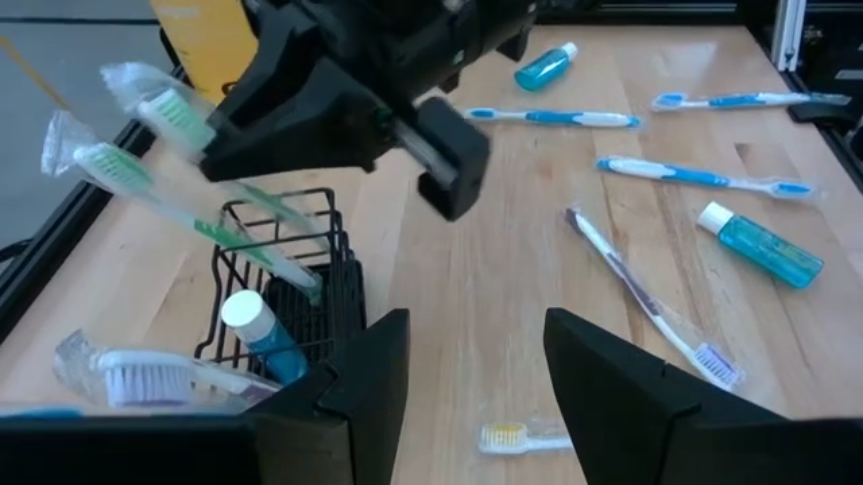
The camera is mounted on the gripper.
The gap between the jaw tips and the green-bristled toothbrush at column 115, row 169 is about 185 mm.
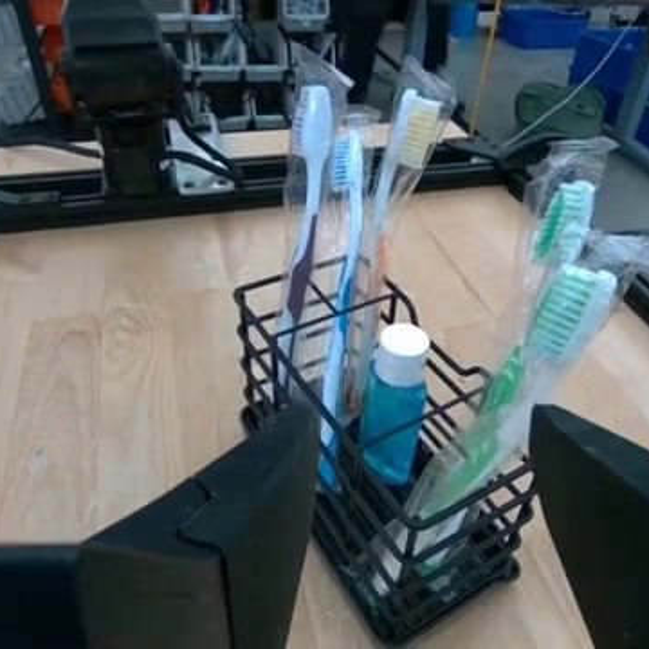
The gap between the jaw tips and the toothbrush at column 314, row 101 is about 179 mm.
